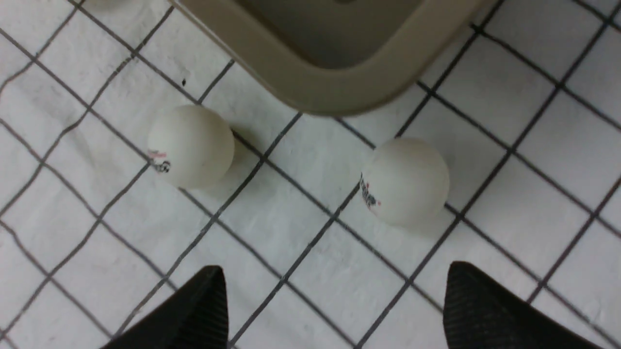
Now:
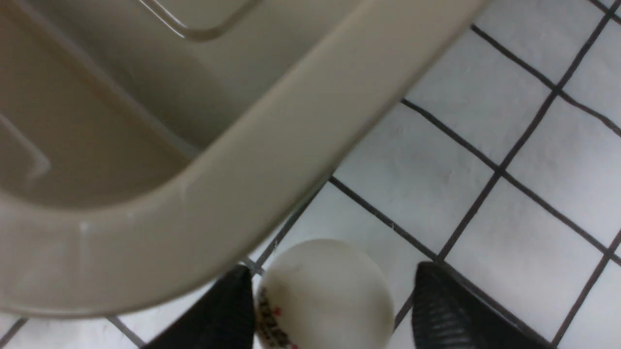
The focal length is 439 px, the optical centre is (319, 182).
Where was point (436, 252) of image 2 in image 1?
[510, 143]
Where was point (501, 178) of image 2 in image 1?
[561, 91]
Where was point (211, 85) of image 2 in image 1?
[350, 35]
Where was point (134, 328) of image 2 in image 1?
[309, 190]
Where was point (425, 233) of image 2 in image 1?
[502, 130]
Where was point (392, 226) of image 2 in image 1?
[477, 126]
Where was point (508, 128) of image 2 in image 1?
[567, 54]
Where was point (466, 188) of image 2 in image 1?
[533, 98]
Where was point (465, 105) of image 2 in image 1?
[534, 39]
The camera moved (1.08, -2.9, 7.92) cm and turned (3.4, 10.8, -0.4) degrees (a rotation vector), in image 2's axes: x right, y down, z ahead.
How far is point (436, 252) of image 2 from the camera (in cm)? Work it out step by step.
Same point in image 1: (510, 143)
Lens distortion: small
With the camera's turn undone = (510, 143) rotated by (-3.4, -10.8, 0.4) degrees = (418, 172)
Parallax in y = 172 − 252 = -80 px
Pixels from centre = 172 − 182 = -10 px
Depth = (focal length × move down − pixels from centre × move ahead) / parallax = (439 × (-2.9) − (-10) × 7.92) / (-80) = (-1273.1 − (-79.2)) / (-80) = -1193.9 / (-80) = 14.9 cm
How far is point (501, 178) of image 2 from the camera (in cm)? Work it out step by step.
Same point in image 1: (561, 91)
Lens distortion: small
With the camera's turn undone = (561, 91) rotated by (-3.4, -10.8, 0.4) degrees = (461, 125)
Parallax in y = 125 − 178 = -53 px
Pixels from centre = 125 − 182 = -57 px
Depth = (focal length × move down − pixels from centre × move ahead) / parallax = (439 × (-2.9) − (-57) × 7.92) / (-53) = (-1273.1 − (-451.44)) / (-53) = -821.66 / (-53) = 15.5 cm
